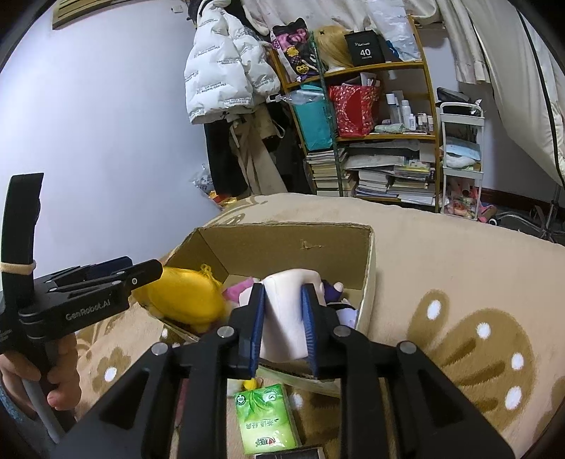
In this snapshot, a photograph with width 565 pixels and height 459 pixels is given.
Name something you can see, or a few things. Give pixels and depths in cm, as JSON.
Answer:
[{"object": "green tissue pack", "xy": [265, 418], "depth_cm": 15.1}, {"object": "beige blanket", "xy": [459, 268], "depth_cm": 23.2}, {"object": "pink roll cushion", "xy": [286, 318], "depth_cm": 11.1}]

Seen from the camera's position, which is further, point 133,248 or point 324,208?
point 133,248

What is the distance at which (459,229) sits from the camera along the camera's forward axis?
0.29m

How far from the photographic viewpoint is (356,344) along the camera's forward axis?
6.8 cm

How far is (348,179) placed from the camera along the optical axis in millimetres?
1046

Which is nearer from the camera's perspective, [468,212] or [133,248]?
[468,212]

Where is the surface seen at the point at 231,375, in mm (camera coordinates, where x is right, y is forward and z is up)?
(-17, 64, -49)

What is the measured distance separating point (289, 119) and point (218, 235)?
109.8 centimetres

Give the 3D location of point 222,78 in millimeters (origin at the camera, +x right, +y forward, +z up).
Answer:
(-247, 721, 654)

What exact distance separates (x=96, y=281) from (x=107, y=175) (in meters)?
1.17

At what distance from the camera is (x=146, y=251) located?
1.13 m

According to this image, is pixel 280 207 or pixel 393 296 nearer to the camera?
pixel 393 296

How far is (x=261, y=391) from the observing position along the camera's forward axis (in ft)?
0.58

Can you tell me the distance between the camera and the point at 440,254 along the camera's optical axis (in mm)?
265

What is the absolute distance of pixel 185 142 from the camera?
1159mm

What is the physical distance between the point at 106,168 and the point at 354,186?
1.35m

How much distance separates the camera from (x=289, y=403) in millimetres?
178

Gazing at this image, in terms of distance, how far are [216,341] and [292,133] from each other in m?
1.25
